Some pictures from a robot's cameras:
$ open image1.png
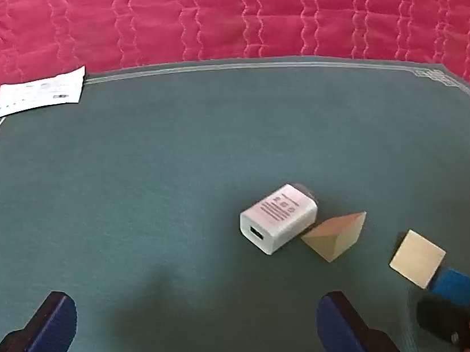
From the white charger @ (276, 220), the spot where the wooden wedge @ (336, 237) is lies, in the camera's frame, 3.4 cm right, 1.0 cm down and 1.5 cm back.
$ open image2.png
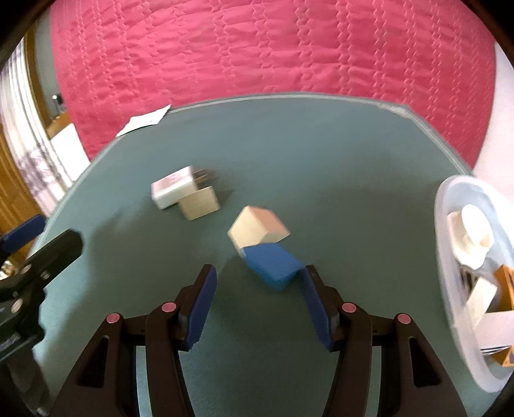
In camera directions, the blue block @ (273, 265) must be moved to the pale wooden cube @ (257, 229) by 1.0 cm left, 2.0 cm up and 1.4 cm forward.
